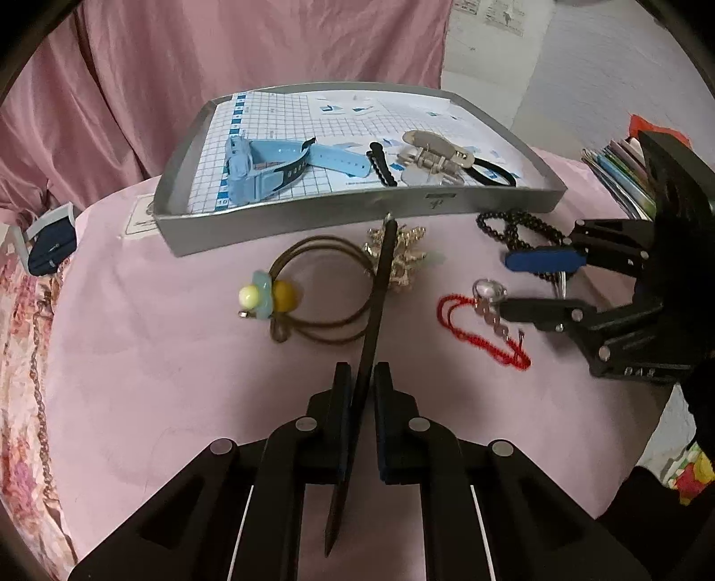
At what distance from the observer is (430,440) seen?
0.07 m

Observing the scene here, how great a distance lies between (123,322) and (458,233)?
236 mm

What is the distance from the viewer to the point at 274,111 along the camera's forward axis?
0.801 feet

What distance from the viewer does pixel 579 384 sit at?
13.2 centimetres

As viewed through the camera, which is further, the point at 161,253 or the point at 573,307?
the point at 161,253

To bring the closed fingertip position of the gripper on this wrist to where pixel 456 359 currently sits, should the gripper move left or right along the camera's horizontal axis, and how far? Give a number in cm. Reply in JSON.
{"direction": "right", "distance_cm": 5.2}

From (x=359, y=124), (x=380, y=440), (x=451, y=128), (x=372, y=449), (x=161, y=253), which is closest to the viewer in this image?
(x=380, y=440)

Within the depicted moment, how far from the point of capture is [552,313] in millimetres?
125

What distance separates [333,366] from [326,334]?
1.7 centimetres

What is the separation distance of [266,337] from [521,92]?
126.1 centimetres

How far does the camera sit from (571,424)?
0.12m

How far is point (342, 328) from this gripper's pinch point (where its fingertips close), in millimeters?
24

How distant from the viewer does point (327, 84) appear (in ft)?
0.90

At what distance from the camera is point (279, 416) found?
11.4 cm

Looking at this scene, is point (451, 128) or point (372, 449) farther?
point (451, 128)

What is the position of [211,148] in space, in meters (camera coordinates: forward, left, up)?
(0.204, 0.140, 0.146)

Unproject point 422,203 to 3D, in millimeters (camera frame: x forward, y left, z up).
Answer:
(173, -43, 66)

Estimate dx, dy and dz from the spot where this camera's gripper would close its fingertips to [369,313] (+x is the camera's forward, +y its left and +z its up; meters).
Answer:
(0.015, -0.006, 0.028)

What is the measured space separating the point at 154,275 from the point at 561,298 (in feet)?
0.94

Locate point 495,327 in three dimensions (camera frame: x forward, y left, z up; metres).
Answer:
(0.148, -0.081, -0.016)

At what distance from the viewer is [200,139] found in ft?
0.68

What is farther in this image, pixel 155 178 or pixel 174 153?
pixel 155 178

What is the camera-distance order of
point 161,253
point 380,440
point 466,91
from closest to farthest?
point 380,440 < point 161,253 < point 466,91

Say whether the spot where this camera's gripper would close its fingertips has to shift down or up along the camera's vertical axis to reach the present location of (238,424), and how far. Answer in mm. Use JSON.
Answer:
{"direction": "down", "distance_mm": 22}

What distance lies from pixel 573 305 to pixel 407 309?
9.7 cm

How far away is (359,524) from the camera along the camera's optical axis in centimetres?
9.1

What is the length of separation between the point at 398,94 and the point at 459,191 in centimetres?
25.3
